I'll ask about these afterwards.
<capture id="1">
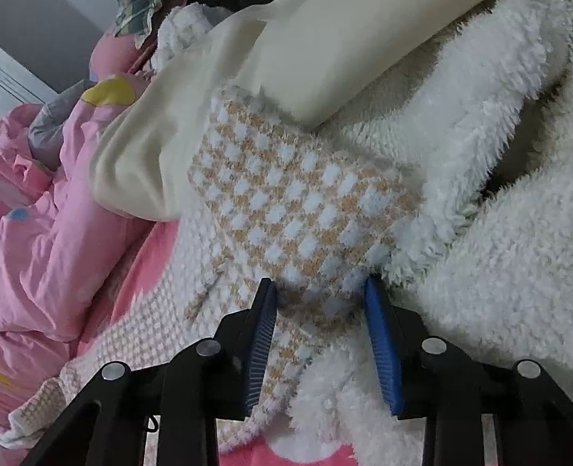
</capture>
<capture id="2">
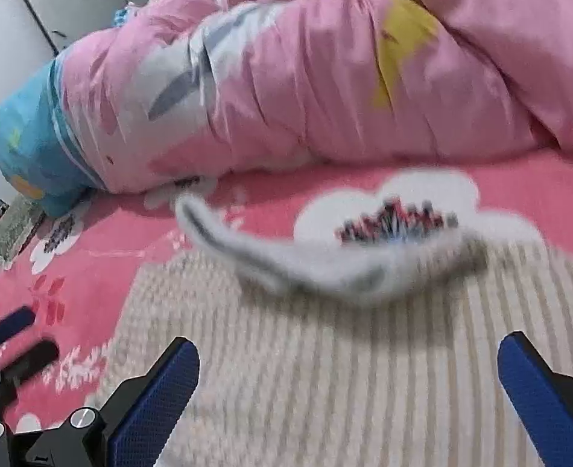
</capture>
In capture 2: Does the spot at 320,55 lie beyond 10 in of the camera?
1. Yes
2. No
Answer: 1.
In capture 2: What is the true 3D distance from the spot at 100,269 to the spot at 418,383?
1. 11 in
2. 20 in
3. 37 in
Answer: 2.
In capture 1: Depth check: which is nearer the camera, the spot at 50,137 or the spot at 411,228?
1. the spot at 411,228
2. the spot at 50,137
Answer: 1.
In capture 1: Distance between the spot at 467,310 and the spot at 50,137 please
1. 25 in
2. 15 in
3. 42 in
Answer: 1.
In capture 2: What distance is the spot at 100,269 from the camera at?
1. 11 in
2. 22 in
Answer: 2.
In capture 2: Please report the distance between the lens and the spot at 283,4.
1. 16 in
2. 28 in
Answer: 1.
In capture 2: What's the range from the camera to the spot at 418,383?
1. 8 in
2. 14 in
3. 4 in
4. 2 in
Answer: 1.
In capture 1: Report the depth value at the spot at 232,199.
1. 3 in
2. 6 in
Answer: 2.
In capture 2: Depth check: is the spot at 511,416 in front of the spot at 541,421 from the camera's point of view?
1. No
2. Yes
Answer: 1.
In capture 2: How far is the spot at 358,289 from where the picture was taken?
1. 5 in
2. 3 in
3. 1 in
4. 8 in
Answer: 4.
